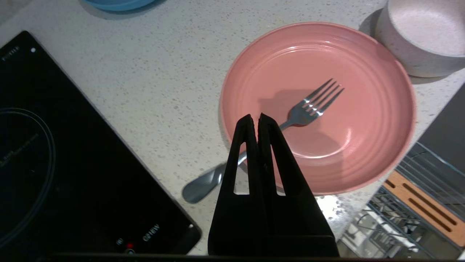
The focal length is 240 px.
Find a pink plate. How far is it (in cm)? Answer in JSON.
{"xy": [367, 146], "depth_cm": 24.7}
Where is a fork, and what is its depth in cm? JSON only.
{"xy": [312, 105], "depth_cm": 27.0}
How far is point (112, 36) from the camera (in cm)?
35.8
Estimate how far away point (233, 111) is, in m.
0.281
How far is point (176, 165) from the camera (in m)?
0.282
